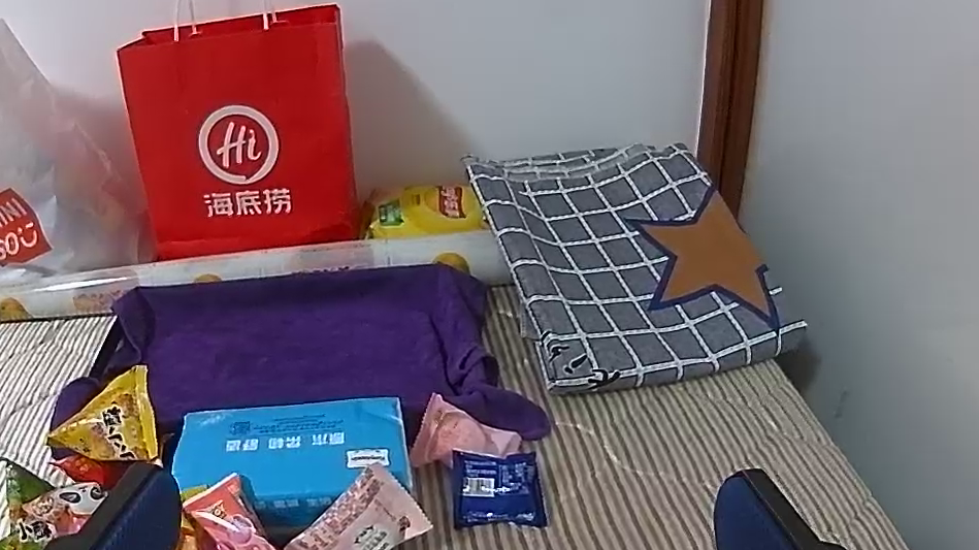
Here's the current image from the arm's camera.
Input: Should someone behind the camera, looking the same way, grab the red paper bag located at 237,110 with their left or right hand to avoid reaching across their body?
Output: Left
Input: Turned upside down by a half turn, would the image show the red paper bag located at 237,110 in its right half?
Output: Yes
